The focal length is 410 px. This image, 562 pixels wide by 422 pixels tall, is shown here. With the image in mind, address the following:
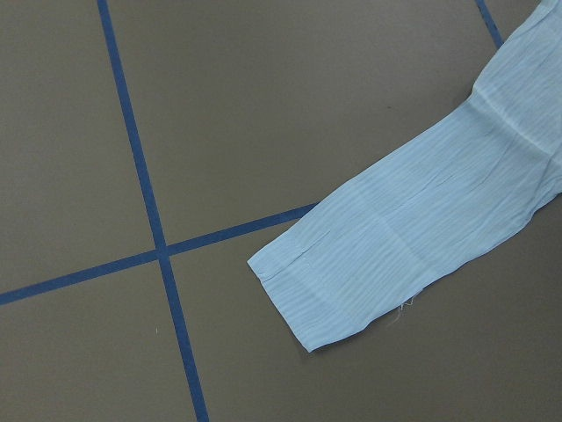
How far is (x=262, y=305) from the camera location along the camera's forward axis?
37.1 cm

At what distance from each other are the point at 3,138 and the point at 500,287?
1.634 ft

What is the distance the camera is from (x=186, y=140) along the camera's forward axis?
0.403m

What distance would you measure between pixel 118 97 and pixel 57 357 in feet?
0.822

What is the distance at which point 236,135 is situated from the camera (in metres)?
0.406

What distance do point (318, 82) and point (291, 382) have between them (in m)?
0.292

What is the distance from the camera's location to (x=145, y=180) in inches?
15.46

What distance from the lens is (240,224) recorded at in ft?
1.269

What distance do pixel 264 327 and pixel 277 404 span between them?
0.066 m

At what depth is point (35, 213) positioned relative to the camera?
0.382 metres

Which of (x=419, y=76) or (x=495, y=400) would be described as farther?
(x=419, y=76)

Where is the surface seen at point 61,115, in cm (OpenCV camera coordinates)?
(-21.8, -9.7, 40.4)

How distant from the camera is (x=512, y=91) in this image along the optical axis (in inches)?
16.72

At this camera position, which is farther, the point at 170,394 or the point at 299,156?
the point at 299,156

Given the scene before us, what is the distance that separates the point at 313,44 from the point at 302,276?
24.3 cm

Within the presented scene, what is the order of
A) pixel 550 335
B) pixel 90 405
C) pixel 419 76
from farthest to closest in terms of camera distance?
pixel 419 76
pixel 550 335
pixel 90 405

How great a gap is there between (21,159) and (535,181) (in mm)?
503

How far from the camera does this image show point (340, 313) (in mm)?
368

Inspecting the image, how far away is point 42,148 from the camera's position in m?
0.396

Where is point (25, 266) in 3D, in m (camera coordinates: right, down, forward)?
(-0.234, 0.049, 0.371)

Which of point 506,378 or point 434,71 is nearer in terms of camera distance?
point 506,378

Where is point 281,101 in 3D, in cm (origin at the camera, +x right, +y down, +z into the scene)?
(0.0, -11.4, 41.6)

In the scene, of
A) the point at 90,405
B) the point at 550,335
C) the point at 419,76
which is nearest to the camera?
the point at 90,405
